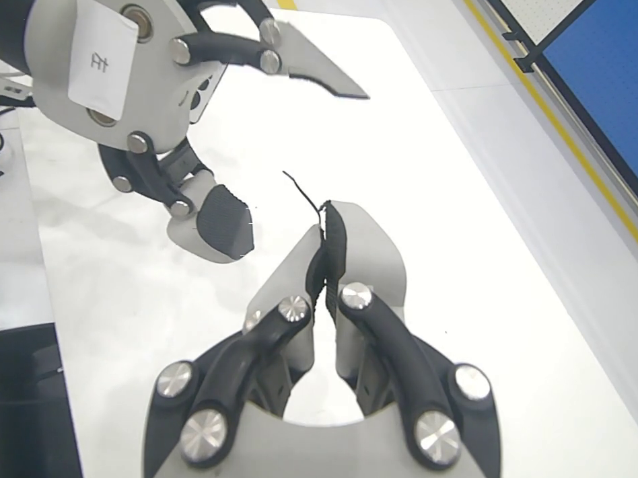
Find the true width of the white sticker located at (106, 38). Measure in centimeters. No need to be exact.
2
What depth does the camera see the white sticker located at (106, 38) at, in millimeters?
110
